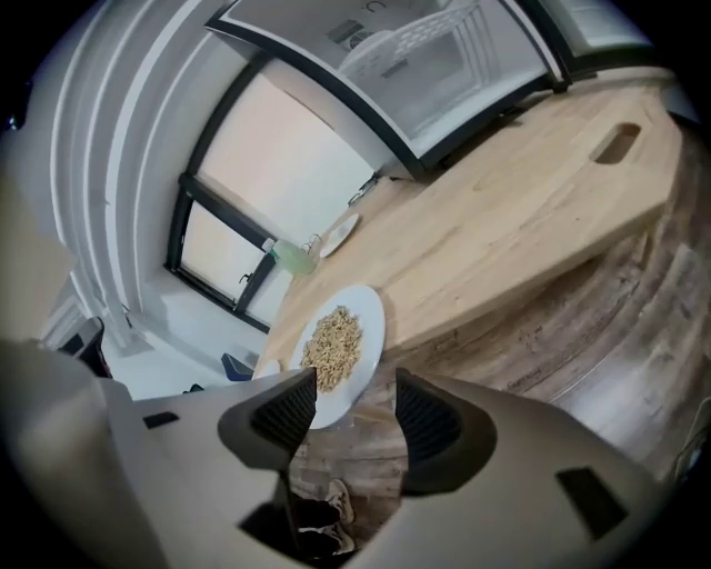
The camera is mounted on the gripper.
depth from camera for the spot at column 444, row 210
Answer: The camera sees the spot at column 444, row 210 at a depth of 16.4 cm.
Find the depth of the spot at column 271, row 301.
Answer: The spot at column 271, row 301 has a depth from the camera of 141.9 cm.
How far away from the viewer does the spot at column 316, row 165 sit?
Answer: Looking through the camera, the spot at column 316, row 165 is about 82.4 cm away.
